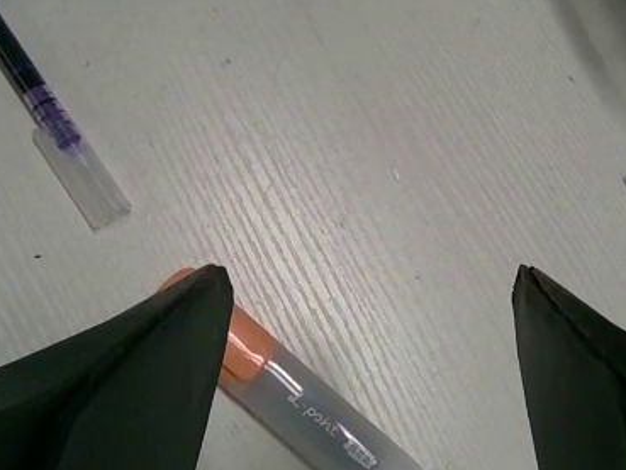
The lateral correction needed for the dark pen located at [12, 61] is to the left.
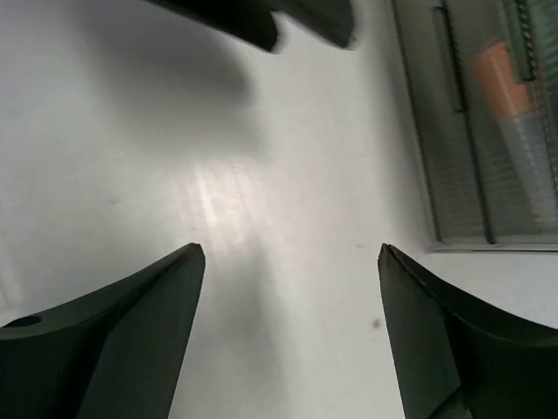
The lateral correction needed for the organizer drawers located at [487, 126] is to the right.
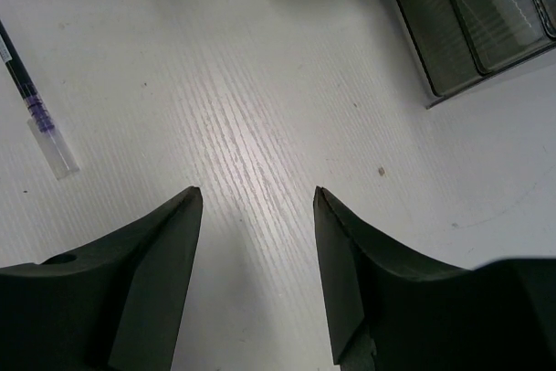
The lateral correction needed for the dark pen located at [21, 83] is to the left.
